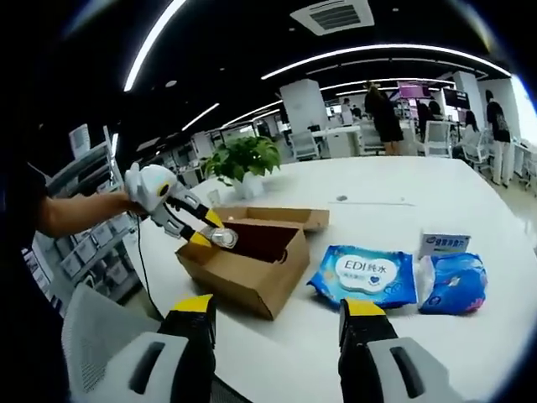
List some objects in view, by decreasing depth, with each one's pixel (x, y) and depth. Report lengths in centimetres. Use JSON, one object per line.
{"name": "white office chair", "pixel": [304, 146], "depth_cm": 329.0}
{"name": "white office chair", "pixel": [369, 142], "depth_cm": 263.7}
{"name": "green potted plant", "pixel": [241, 163], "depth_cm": 74.1}
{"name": "brown cardboard box", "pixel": [269, 257], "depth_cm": 41.7}
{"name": "blue tissue pack", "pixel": [384, 279], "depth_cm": 23.6}

